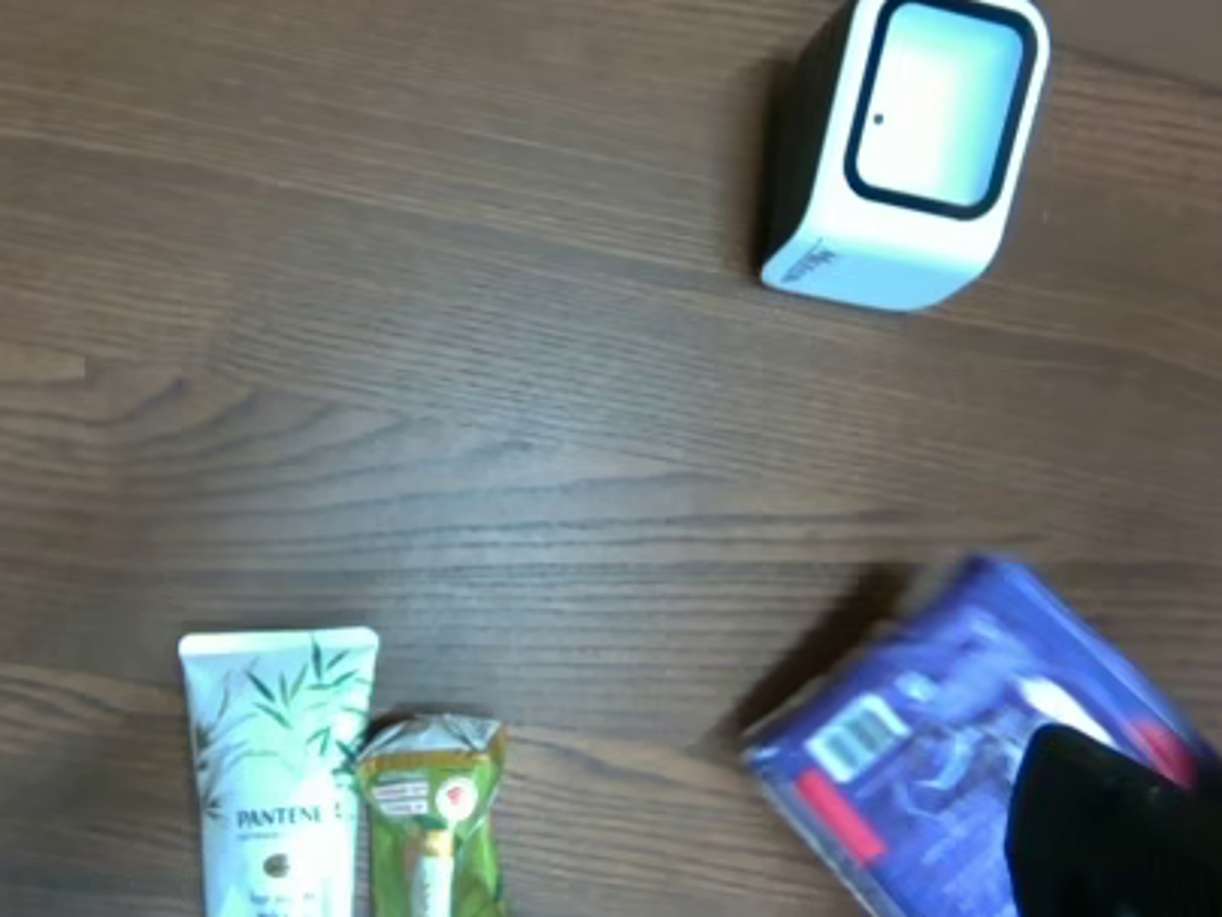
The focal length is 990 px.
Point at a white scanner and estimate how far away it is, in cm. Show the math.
Position in the image: (911, 86)
Edge pixels: (776, 110), (1017, 170)
Apparent size = √((1017 − 776)² + (170 − 110)²) = 248 px
True size ≈ 10.7 cm
Depth = focal length × true size / apparent size = 990 × 10.7 / 248 = 42.7 cm
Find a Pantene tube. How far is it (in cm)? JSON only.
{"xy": [279, 682], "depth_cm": 37.9}
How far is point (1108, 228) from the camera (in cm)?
50.4
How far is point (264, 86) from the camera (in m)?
0.430
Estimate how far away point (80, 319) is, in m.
0.401
